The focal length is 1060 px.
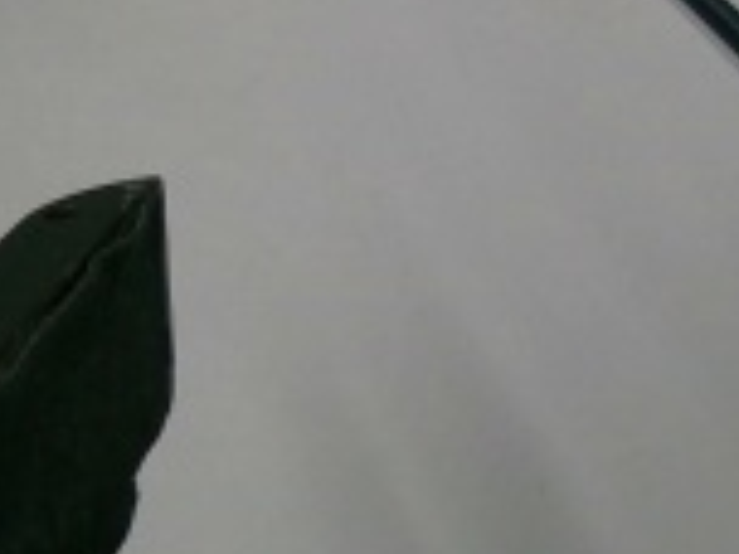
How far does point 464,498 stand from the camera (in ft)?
0.67

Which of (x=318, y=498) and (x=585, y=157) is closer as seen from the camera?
(x=318, y=498)

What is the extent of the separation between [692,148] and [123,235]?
0.601 feet

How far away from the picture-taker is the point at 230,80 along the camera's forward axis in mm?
269

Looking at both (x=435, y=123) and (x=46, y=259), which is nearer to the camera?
(x=46, y=259)

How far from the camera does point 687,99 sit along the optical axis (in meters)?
0.25

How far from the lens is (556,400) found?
21.3cm

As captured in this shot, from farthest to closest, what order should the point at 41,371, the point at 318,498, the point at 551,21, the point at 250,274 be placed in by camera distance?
the point at 551,21, the point at 250,274, the point at 318,498, the point at 41,371

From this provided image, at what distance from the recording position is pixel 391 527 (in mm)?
204

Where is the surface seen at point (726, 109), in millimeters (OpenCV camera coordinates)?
(86, -40, 245)

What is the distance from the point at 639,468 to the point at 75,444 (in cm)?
14.6

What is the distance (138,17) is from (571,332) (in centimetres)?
14.7

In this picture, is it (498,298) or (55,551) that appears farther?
(498,298)

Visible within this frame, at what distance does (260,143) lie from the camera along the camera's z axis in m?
0.26

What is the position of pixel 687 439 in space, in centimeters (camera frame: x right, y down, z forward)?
(6.2, 3.1, 20.5)

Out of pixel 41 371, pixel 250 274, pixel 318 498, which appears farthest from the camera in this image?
pixel 250 274

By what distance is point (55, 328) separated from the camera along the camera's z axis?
0.08 m

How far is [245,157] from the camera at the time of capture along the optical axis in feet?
0.84

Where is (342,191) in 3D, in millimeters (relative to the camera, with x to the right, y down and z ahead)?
(-6, -20, 246)

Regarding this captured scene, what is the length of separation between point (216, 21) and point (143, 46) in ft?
0.07

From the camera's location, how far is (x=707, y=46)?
25.6cm

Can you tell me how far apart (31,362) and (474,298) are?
161 mm

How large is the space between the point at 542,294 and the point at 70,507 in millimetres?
158
